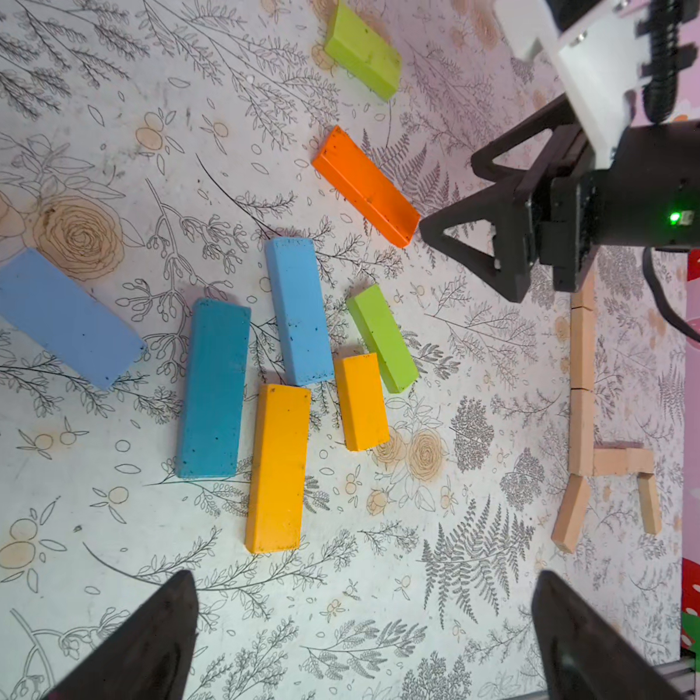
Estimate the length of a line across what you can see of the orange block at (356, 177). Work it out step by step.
True size ≈ 8.8 cm
Opposite edges: (323, 144), (413, 234)
Size in the image = √((413 − 323)² + (234 − 144)²) = 127 px
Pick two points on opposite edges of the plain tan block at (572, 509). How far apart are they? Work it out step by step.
True size ≈ 7.6 cm
Opposite edges: (560, 549), (583, 477)
Size in the image = √((583 − 560)² + (549 − 477)²) = 76 px
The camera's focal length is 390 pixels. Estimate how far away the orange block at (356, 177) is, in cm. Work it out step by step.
Distance = focal length × true size ÷ size in the image = 390 × 8.8 ÷ 127 = 27.0 cm
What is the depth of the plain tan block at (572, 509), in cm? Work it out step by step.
Distance = focal length × true size ÷ size in the image = 390 × 7.6 ÷ 76 = 39.0 cm
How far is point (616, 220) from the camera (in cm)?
20.3
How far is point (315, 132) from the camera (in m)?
0.27
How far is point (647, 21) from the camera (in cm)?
16.7
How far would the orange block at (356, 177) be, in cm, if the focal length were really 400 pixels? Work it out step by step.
Distance = focal length × true size ÷ size in the image = 400 × 8.8 ÷ 127 = 27.7 cm
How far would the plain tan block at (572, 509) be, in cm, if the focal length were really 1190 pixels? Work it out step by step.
Distance = focal length × true size ÷ size in the image = 1190 × 7.6 ÷ 76 = 119.0 cm
